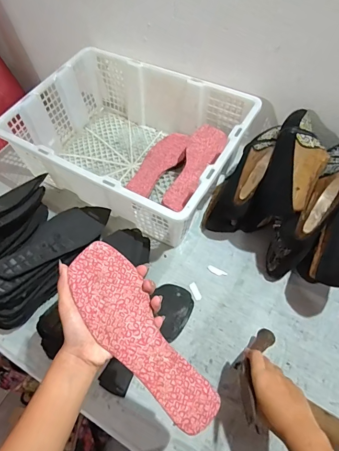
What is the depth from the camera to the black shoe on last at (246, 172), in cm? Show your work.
Edge pixels: (272, 127), (216, 232)
Real size across the line of sight ≈ 25.1 cm
Apparent size = √((272 − 216)² + (232 − 127)²) = 119 px
Focal length ≈ 340 px
Distance = focal length × real size ÷ apparent size = 340 × 25.1 ÷ 119 = 71.7 cm
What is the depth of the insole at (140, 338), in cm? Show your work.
Edge pixels: (82, 250), (198, 434)
Real size across the line of sight ≈ 25.4 cm
Apparent size = √((198 − 82)² + (434 − 250)²) = 218 px
Distance = focal length × real size ÷ apparent size = 340 × 25.4 ÷ 218 = 39.6 cm
